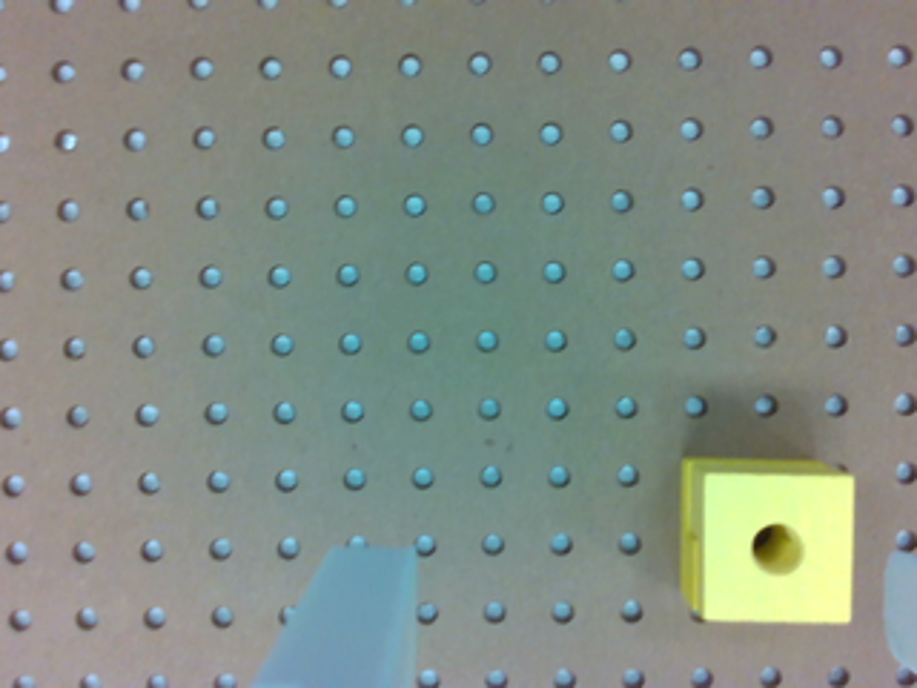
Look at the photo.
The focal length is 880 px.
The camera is 387mm above the table.
